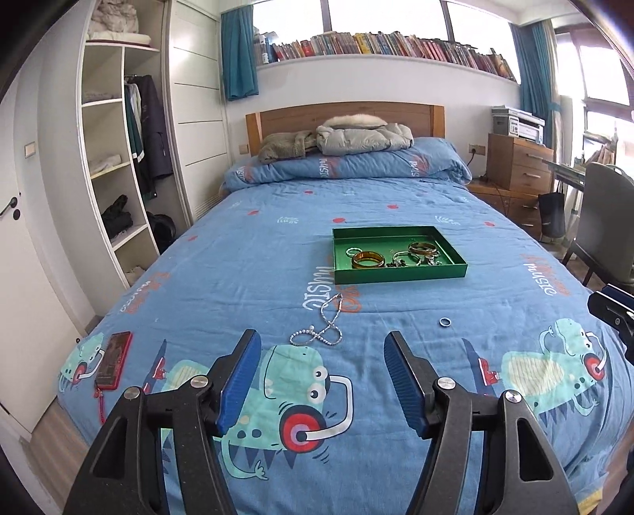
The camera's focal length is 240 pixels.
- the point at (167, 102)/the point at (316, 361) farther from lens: point at (167, 102)
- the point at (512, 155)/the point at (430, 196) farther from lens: point at (512, 155)
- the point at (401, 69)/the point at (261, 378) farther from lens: point at (401, 69)
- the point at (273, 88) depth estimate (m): 1.521
